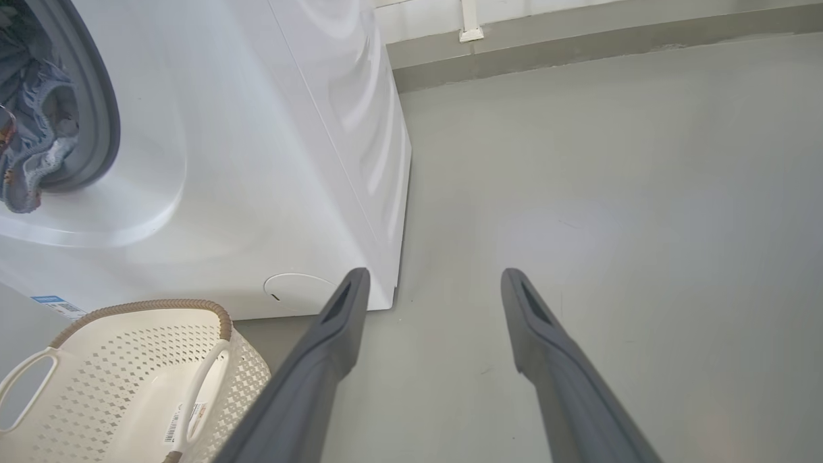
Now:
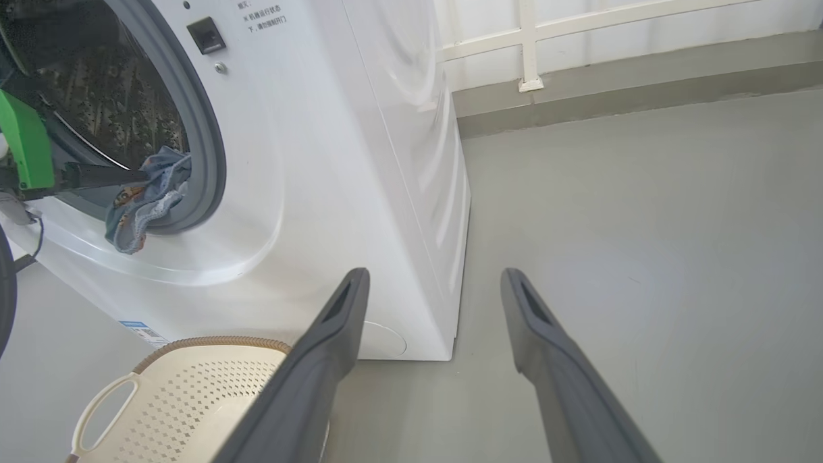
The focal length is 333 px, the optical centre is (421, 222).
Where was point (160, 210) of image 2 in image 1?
[52, 163]
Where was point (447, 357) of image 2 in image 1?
[388, 305]
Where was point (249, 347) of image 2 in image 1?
[176, 310]
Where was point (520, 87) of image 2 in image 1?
[461, 37]
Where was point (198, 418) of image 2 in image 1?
[132, 390]
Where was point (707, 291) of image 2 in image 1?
[629, 227]
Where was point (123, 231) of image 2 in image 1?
[13, 189]
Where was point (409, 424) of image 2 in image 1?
[352, 371]
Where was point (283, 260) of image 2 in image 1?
[199, 211]
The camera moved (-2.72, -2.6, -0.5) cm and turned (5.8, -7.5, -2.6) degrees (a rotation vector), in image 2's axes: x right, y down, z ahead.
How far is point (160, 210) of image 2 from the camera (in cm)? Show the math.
In image 1: (52, 163)
Lens distortion: too large to triangulate
Depth by eye ≈ 35.7 cm
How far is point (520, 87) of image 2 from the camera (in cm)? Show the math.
In image 1: (461, 37)
Lens distortion: small
With the camera's turn undone = (461, 37) rotated by (-5.8, 7.5, 2.6) degrees = (511, 78)
Disparity in x = 511 − 520 = -9 px, too small to triangulate
Depth by eye ≈ 93.7 cm
